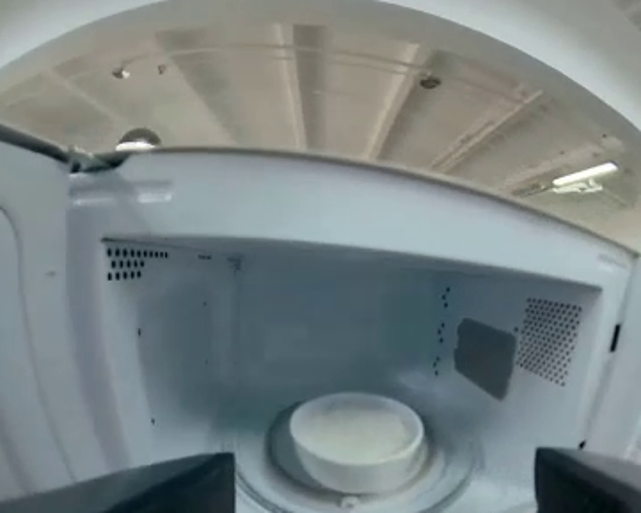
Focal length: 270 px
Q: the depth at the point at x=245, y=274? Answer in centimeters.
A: Looks like 36 centimeters.
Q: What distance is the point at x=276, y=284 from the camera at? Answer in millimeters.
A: Maybe 360 millimeters.
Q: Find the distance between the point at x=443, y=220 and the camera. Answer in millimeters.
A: It's 111 millimeters away.
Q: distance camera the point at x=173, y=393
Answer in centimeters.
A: Approximately 17 centimeters.
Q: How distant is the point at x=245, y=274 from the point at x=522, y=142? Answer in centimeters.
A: Somewhere around 439 centimeters.
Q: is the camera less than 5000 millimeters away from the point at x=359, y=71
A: yes
